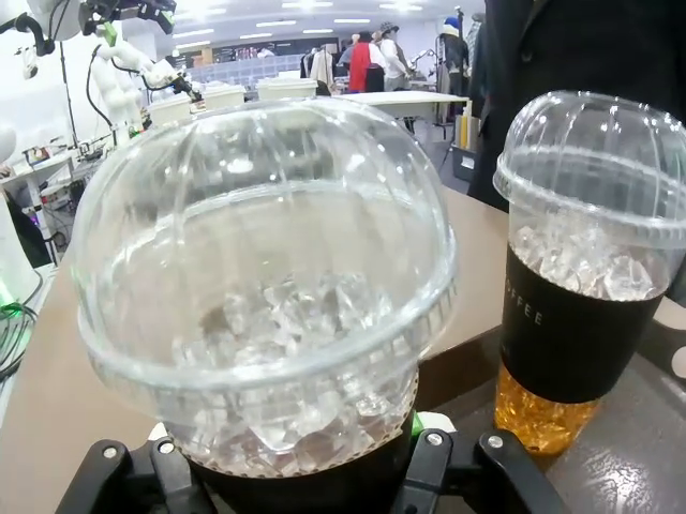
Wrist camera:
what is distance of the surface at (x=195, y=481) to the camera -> 85 millimeters
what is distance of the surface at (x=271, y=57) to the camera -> 5640 millimeters
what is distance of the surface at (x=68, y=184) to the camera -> 2118 millimeters
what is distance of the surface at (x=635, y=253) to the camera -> 105 millimeters
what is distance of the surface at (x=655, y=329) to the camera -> 225 millimeters
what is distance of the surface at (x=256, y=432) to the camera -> 78 millimeters
